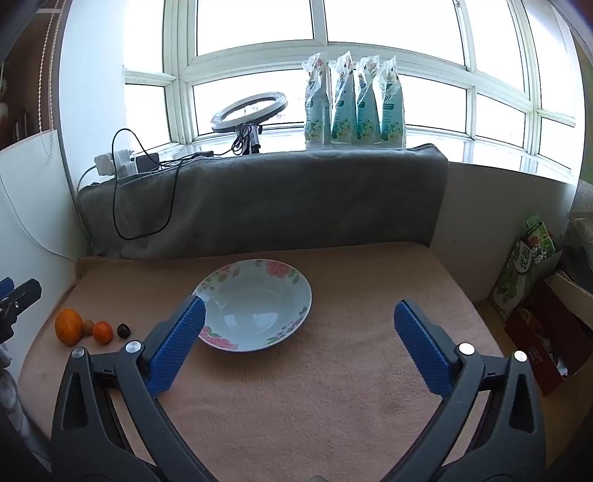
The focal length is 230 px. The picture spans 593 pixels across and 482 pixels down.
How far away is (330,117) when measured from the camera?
0.478 meters

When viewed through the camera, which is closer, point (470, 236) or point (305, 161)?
point (305, 161)

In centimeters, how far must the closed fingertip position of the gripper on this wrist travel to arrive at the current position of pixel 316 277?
25.2

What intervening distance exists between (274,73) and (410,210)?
0.959 meters

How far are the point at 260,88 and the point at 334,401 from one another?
1.196 metres

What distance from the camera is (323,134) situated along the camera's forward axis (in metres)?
0.485

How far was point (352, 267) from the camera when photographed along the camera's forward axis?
387 millimetres

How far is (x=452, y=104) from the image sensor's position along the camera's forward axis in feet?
2.999

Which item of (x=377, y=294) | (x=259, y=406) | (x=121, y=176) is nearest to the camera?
(x=259, y=406)

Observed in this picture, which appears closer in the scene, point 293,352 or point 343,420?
point 343,420

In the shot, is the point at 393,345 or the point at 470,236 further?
the point at 470,236

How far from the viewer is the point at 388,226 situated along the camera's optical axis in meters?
0.409

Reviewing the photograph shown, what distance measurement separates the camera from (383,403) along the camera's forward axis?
0.182m

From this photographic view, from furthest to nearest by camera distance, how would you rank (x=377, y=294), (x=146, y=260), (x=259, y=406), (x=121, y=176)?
(x=146, y=260)
(x=121, y=176)
(x=377, y=294)
(x=259, y=406)

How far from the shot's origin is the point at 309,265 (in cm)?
40.0

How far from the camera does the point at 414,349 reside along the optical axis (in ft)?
0.268

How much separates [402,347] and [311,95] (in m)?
0.517

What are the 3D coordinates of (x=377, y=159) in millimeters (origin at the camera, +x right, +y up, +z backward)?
(131, 124, -347)

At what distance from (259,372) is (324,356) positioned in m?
0.082

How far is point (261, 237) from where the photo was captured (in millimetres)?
411

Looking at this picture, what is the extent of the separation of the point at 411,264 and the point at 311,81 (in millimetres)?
458

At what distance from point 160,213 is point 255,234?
19.1 centimetres

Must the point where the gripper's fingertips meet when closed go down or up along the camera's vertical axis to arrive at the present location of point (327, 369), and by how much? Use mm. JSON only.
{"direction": "down", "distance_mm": 121}

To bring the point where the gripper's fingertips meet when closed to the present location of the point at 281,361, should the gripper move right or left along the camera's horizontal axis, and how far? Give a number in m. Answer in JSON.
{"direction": "left", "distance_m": 0.021}

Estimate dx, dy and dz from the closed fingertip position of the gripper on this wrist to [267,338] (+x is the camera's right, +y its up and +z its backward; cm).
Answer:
(-3.8, -9.0, -13.0)

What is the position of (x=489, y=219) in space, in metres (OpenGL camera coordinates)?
(0.465, 0.036, -0.408)

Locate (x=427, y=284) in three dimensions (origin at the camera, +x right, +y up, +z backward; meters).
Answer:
(0.217, -0.083, -0.332)
